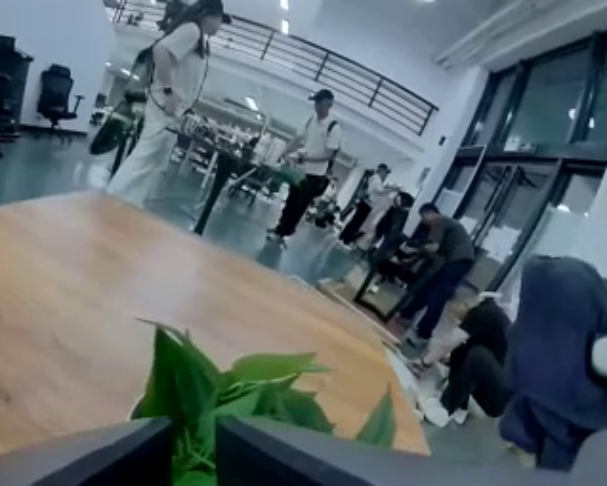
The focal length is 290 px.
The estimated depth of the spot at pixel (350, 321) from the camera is 894 mm.
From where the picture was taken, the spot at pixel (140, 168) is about 1595 mm away.
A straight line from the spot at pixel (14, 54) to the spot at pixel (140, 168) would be 2036 mm long.
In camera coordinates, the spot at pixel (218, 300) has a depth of 577 mm.
